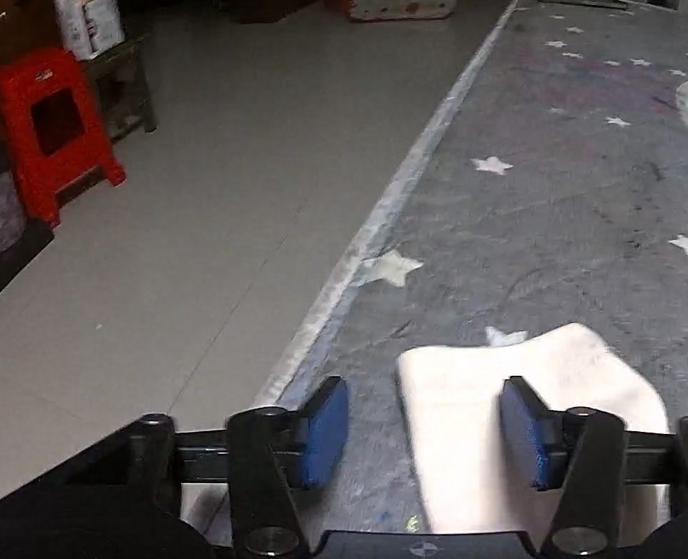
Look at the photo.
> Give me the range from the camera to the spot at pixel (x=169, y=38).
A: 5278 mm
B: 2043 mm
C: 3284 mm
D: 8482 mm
C
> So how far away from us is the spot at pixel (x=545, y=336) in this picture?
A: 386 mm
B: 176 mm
B
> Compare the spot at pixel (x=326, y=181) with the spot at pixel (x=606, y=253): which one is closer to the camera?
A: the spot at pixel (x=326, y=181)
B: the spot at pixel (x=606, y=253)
B
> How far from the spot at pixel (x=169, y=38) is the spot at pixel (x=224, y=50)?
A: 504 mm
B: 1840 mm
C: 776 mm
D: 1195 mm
C
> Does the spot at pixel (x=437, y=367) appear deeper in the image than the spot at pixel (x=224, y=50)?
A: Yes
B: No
B
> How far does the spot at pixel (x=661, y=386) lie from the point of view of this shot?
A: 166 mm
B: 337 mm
A
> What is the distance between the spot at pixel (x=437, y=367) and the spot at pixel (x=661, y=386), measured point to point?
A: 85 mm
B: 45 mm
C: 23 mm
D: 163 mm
A
